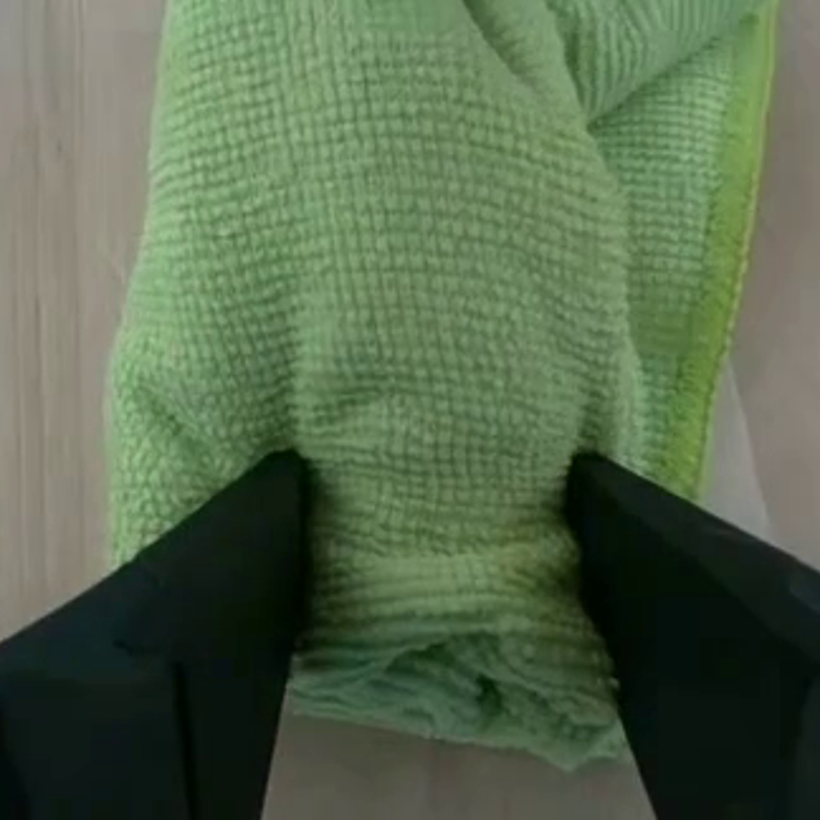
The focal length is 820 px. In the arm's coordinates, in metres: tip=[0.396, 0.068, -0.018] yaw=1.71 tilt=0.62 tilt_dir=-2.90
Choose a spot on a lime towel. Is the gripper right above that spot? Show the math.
Lime towel: at (401, 342)
Spot straight below the gripper: (453, 507)
Error right in the picture ≈ -0.007 m
Error up in the picture ≈ 0.017 m
Picture right, in the arm's axes = (cos(yaw), sin(yaw)) = (cos(1.71), sin(1.71)) = (-0.139, 0.990)
Picture up, in the arm's axes = (-sin(yaw), cos(yaw)) = (-0.990, -0.139)
Move = error right × picture right + error up × picture up = -0.007 × (-0.139, 0.990) + 0.017 × (-0.990, -0.139) = (-0.016, -0.009) m
Goal = tip + move = (0.396, 0.068) + (-0.016, -0.009) = (0.380, 0.059) m
Length of the move = √((-0.016)² + (-0.009)²) = 0.018 m
Lined up (within 0.02 m)? 0.018 < 0.02, so yes
